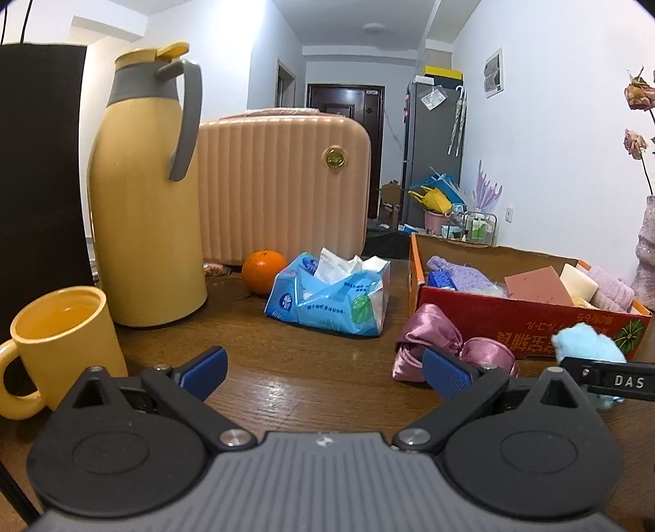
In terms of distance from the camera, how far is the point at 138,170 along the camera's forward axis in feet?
0.810

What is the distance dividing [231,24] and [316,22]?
53.54 inches

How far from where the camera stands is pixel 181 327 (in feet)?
1.028

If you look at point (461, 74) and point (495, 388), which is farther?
point (461, 74)

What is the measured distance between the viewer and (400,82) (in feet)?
12.884

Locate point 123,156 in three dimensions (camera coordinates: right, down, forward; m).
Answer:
(-0.199, -0.115, 0.237)

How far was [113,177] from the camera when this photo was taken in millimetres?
240

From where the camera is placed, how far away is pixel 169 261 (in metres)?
0.298

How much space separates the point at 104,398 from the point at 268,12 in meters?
3.538

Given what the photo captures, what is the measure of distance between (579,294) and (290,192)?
425mm

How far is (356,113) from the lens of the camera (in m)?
4.255

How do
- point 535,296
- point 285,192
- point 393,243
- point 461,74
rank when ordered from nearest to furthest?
point 535,296 → point 285,192 → point 393,243 → point 461,74

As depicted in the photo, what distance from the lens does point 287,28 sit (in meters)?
2.925

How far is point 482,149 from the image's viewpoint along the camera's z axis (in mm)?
2121

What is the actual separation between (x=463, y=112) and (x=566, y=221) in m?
1.992

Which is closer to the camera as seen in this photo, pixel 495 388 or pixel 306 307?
pixel 495 388

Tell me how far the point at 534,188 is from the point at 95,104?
4.251 m

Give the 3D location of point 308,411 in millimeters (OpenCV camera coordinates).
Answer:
(-14, 106, 218)

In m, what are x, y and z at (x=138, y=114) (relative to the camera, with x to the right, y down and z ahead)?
(-0.189, -0.160, 0.236)

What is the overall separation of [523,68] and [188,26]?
2961mm

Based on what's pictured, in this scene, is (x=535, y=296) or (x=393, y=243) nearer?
(x=535, y=296)

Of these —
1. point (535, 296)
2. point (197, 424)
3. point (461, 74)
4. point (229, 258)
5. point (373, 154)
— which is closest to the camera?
point (197, 424)

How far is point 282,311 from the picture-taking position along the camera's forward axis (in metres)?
0.338
